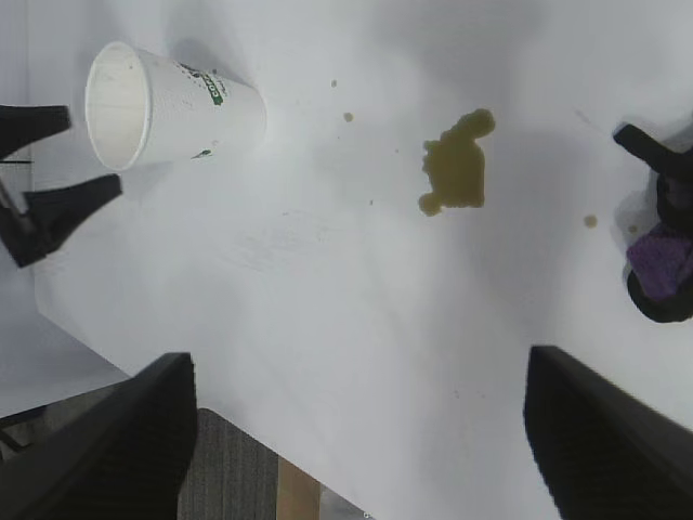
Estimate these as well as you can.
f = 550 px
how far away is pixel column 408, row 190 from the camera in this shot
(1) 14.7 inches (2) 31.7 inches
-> (1)
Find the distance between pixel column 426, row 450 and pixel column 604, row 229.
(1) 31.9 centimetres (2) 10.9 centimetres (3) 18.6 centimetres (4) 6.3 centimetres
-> (3)
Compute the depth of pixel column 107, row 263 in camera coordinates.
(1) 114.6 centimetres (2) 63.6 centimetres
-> (2)
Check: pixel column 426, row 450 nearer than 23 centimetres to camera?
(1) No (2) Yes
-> (1)
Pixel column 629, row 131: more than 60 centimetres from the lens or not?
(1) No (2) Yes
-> (1)
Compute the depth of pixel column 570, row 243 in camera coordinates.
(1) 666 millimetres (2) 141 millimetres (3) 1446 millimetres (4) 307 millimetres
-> (4)
